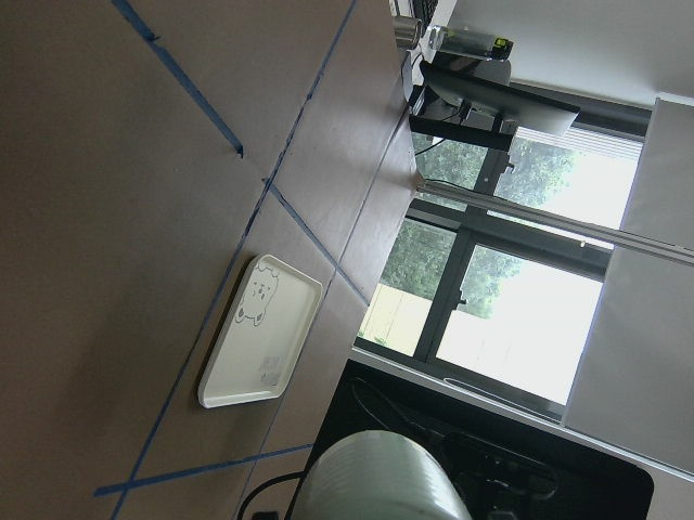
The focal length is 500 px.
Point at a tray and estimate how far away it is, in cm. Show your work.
Position in the image: (275, 302)
Opposite edges: (236, 403), (290, 267)
Span in the image = sqrt((290 - 236)^2 + (403 - 267)^2) = 146 px
Real span ≈ 22.2 cm
Depth = focal length * real span / span in the image = 500 * 22.2 / 146 = 76.0 cm
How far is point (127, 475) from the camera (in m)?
0.561
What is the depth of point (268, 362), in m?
0.840
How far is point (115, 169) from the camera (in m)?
0.409
